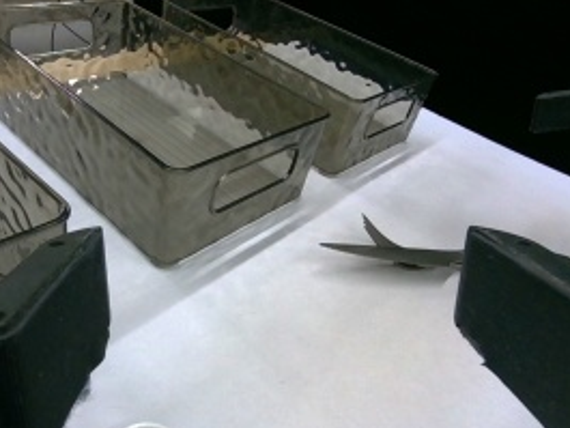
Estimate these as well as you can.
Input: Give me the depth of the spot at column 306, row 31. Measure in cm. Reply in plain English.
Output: It's about 56.4 centimetres away.
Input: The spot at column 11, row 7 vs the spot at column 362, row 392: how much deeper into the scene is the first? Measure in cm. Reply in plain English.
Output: 11.3 centimetres.
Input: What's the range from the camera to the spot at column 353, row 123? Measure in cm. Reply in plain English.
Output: Depth: 39.7 centimetres.
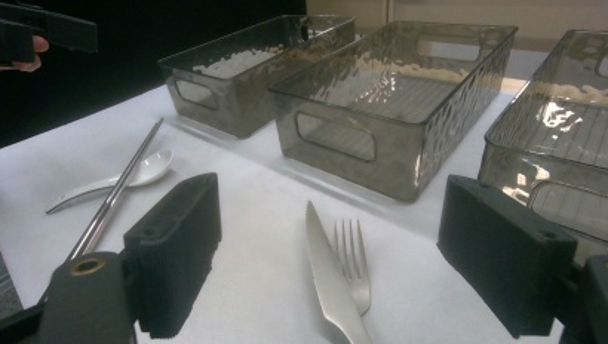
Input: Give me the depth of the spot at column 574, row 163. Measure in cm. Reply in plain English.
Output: It's about 17.1 centimetres away.
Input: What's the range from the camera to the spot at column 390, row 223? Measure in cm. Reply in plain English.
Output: Depth: 25.6 centimetres.
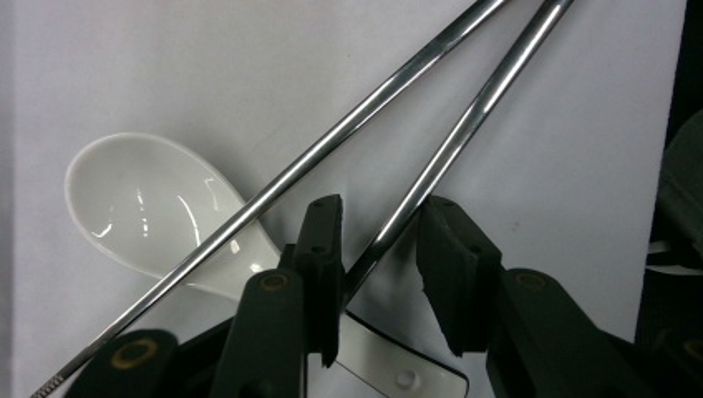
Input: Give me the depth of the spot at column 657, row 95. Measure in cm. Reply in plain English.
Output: It's about 9.7 centimetres away.
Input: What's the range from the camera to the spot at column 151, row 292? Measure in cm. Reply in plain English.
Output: Depth: 12.2 centimetres.
